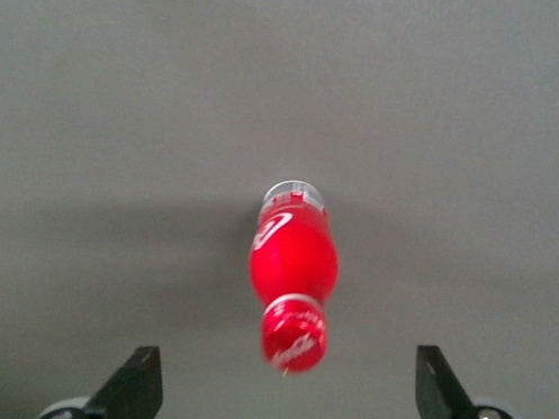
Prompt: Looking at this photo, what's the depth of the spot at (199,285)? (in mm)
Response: 365mm

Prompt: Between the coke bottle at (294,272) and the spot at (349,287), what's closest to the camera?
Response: The coke bottle at (294,272)

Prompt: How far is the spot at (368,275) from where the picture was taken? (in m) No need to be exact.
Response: 0.36m

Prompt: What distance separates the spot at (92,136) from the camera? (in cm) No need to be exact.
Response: 33cm

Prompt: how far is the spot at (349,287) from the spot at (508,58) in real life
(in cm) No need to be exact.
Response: 22cm

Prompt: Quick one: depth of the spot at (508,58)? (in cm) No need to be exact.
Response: 30cm

